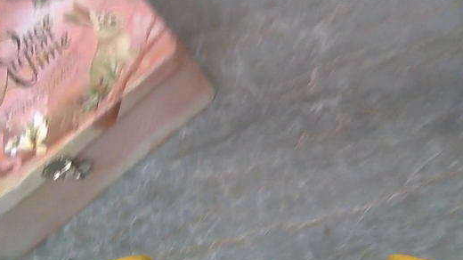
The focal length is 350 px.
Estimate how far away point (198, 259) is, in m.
0.281
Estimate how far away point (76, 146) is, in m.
0.242
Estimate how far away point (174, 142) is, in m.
0.314
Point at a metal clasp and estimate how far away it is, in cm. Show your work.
Pixel: (63, 167)
Opposite edges: (44, 168), (90, 168)
Apparent span = 90 − 44 = 46 px
Physical span ≈ 3.4 cm
Distance from the camera = focal length × physical span / apparent span = 350 × 3.4 / 46 = 25.9 cm
